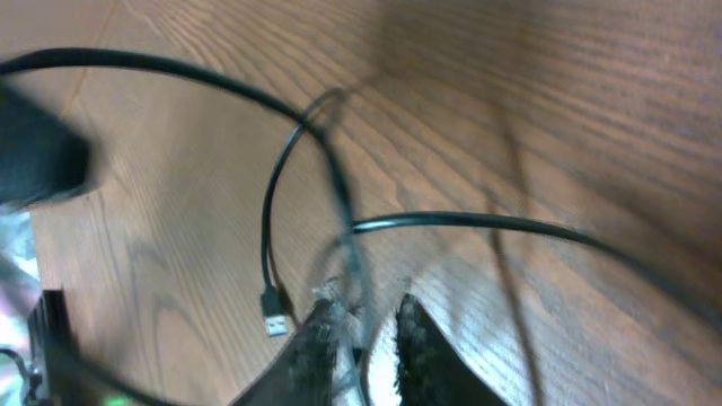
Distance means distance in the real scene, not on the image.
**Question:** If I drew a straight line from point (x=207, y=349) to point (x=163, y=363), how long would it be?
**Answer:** Around 2.8 inches.

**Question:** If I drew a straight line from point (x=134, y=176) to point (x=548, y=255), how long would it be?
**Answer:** Around 18.4 inches.

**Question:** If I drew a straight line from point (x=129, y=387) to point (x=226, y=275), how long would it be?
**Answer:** Around 7.0 inches.

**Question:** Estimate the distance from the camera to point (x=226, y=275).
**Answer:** I'd say 11.7 inches.

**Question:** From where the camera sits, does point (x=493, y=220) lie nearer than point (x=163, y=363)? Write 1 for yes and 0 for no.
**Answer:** 1

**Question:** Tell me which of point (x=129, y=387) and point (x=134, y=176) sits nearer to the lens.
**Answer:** Point (x=129, y=387) sits closer.

